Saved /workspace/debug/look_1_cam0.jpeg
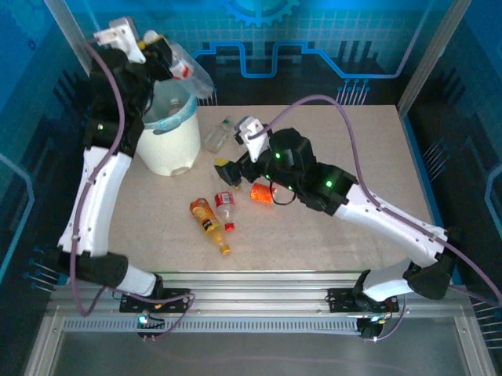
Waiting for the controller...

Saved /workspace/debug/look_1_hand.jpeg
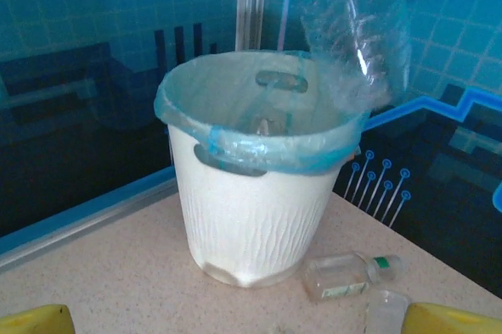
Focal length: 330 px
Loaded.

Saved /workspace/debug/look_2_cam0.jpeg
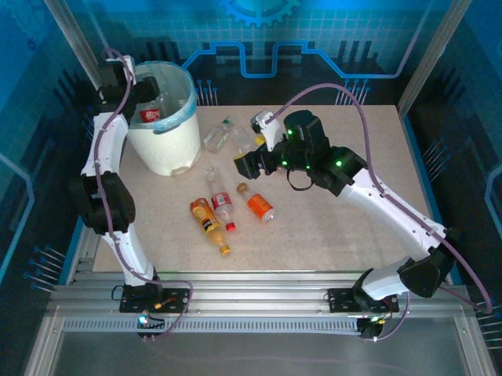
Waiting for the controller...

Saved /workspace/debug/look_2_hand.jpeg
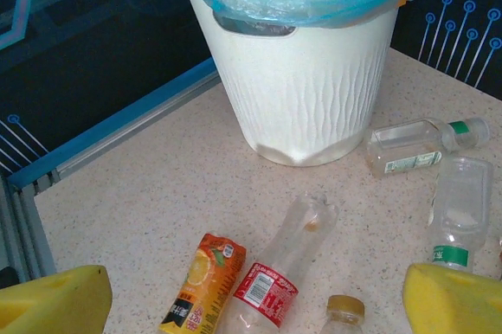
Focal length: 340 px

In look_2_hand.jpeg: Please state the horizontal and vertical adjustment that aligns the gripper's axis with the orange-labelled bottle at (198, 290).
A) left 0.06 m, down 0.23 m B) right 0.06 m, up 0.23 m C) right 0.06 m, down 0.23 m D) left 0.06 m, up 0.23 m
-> A)
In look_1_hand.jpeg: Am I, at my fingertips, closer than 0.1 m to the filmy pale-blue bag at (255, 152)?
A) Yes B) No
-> B)
